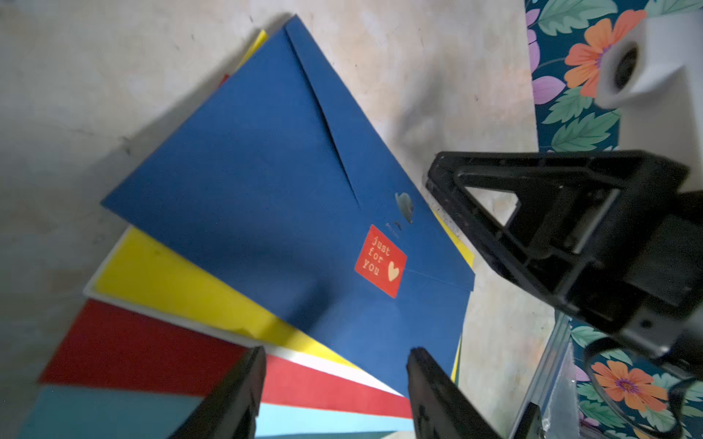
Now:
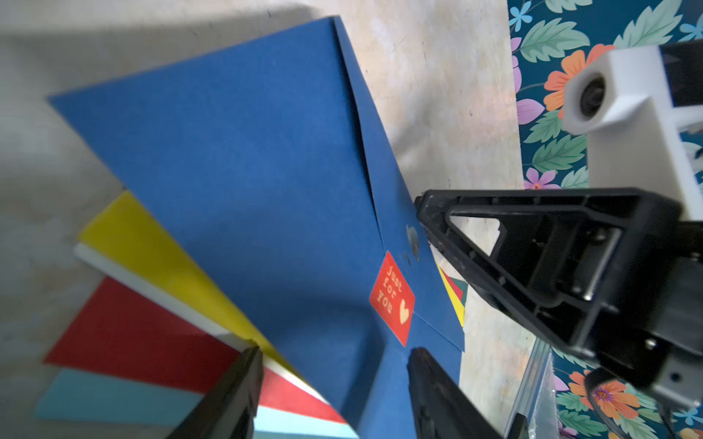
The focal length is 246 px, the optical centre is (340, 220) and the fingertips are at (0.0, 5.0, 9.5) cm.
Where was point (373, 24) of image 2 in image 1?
[363, 16]
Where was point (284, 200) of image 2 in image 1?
[270, 202]
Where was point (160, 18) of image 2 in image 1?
[144, 35]
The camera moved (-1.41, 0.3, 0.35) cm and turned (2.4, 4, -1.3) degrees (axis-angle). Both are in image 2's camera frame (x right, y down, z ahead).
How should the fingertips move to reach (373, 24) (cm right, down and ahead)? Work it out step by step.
Same point in image 1: (363, 16)
Lens distortion: small
Without the rotation = (363, 16) rotated by (-2.4, -4, 1.3) degrees = (350, 34)
Shift in x = 350 - 373 = -23 px
Pixels from centre = 350 - 340 = 10 px
Depth = (focal length * move right - pixels from centre * move ahead) / shift = (246 * (-1.41) - 10 * 0.35) / (-23) = (-346.86 - 3.5) / (-23) = -350.36 / (-23) = 15.2 cm
Right of the camera: about 2.1 cm
Down from the camera: about -11.4 cm
From the fingertips = (right, down, depth) - fingertips = (2.1, -11.4, 15.2) - (0.0, 5.0, 9.5) = (2.1, -16.4, 5.7) cm
Between the fingers? no
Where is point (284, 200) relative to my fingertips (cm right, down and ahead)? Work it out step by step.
Same point in image 1: (270, 202)
Lens distortion: small
Without the rotation = (270, 202) rotated by (-2.4, -4, 1.3) degrees = (252, 210)
Shift in x = 252 - 284 = -32 px
Pixels from centre = 252 - 340 = -88 px
Depth = (focal length * move right - pixels from centre * move ahead) / shift = (246 * (-1.41) - (-88) * 0.35) / (-32) = (-346.86 - (-30.8)) / (-32) = -316.06 / (-32) = 9.9 cm
Right of the camera = (x - centre x) * depth / focal length = (284 - 340) * 9.9 / 246 = -2.3 cm
Down from the camera = (y - centre y) * depth / focal length = (200 - 220) * 9.9 / 246 = -0.8 cm
From the fingertips = (right, down, depth) - fingertips = (-2.3, -0.8, 9.9) - (0.0, 5.0, 9.5) = (-2.3, -5.8, 0.4) cm
Between the fingers? no
